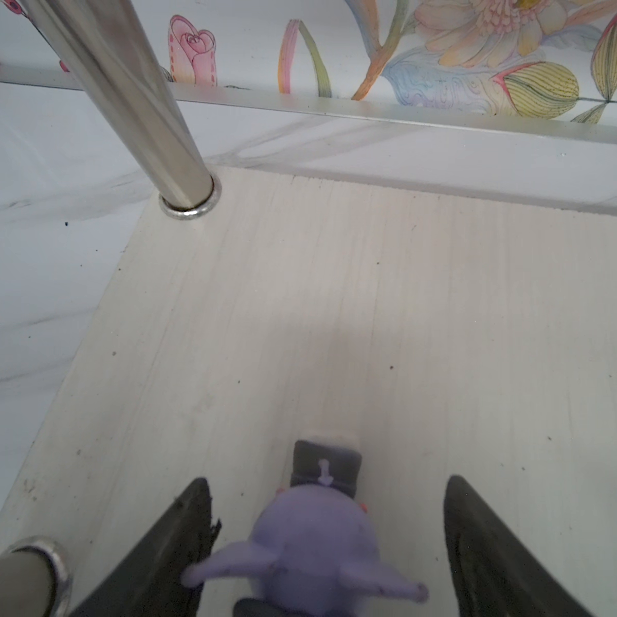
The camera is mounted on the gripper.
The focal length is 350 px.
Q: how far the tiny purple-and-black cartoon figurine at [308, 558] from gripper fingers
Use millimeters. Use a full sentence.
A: The tiny purple-and-black cartoon figurine at [308, 558] sits 13 mm from the gripper's fingertips.
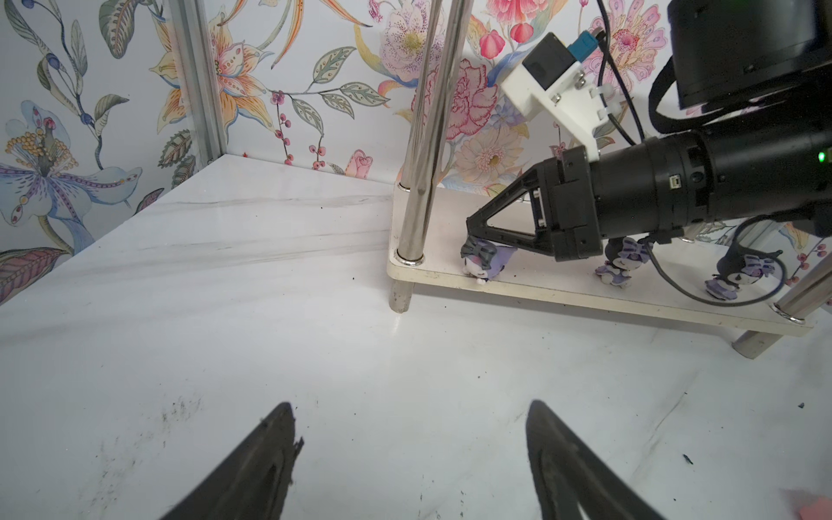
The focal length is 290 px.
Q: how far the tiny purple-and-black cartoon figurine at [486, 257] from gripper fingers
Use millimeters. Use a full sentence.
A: The tiny purple-and-black cartoon figurine at [486, 257] sits 201 mm from the gripper's fingertips.
